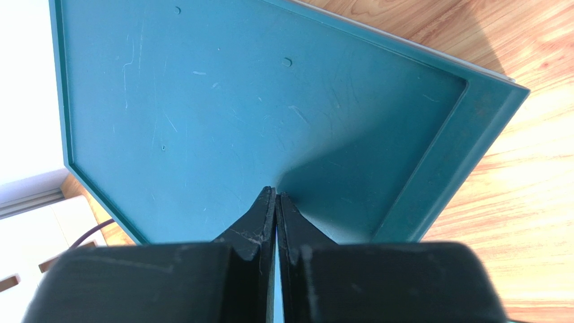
Q1. How far off is the point at (479, 91) from whoever took this picture? Give it in inches.
A1. 4

Q2. What's the depth of the point at (97, 95) in this frame? Give it in inches.
A2. 10

Q3. Find the distance between the point at (155, 166) and the camera. Give it in inches.
A3. 9

Q4. Which is nearer to us in this shot, the point at (107, 174) or the point at (128, 53)?
A4. point at (128, 53)

Q5. what is distance of the point at (521, 40) to the camera
Give it in inches.
A5. 8

